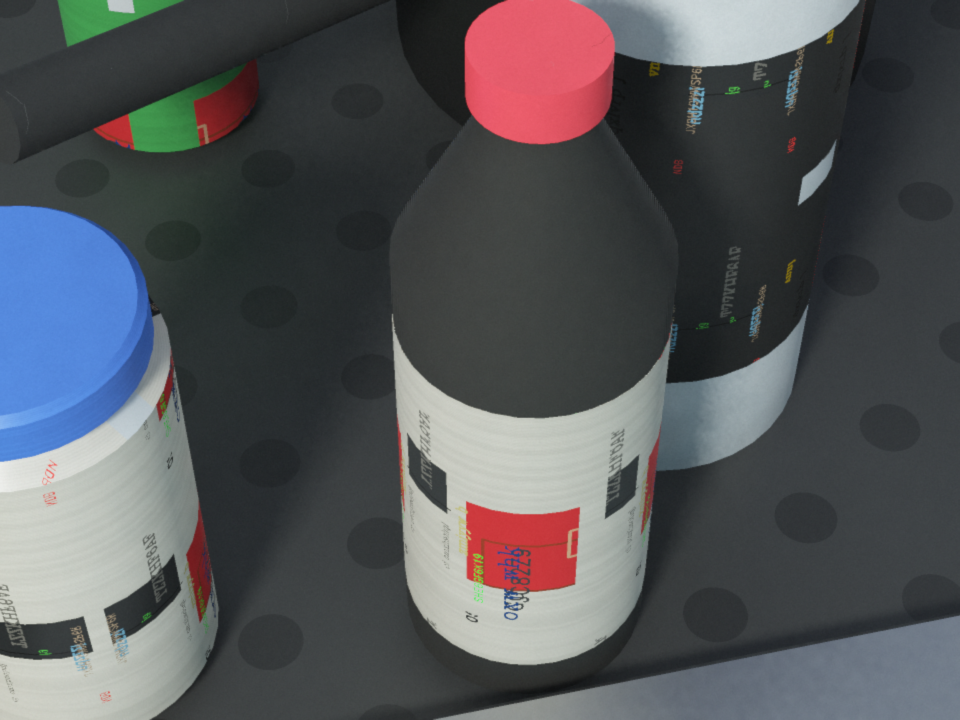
**Point (195, 611) and the bottle @ (530, 362): which of them is farther from the lens?**
point (195, 611)

**Answer this for the image: point (14, 514) closer to the camera than point (804, 359)? Return a boolean.**
true

**Estimate the distance from the camera to point (440, 94).**
67.3 centimetres

**Hey, which is nearer the camera, point (235, 403) or point (596, 415)?**
point (596, 415)

**Find the depth of point (711, 142).**
48.0 centimetres

